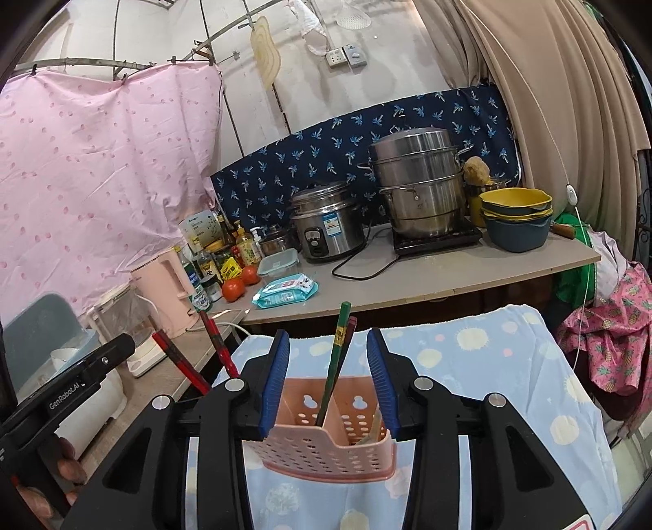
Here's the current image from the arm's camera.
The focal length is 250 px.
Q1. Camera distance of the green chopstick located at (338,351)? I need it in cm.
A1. ~21.5 centimetres

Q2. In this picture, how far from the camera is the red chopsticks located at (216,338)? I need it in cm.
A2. ~27.6 centimetres

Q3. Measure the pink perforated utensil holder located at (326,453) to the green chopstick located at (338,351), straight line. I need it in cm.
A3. ~11.5 centimetres

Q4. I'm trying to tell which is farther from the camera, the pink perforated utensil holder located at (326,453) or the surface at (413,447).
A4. the surface at (413,447)

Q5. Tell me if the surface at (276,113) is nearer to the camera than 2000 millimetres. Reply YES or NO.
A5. YES

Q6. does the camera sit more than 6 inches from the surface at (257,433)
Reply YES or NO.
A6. NO

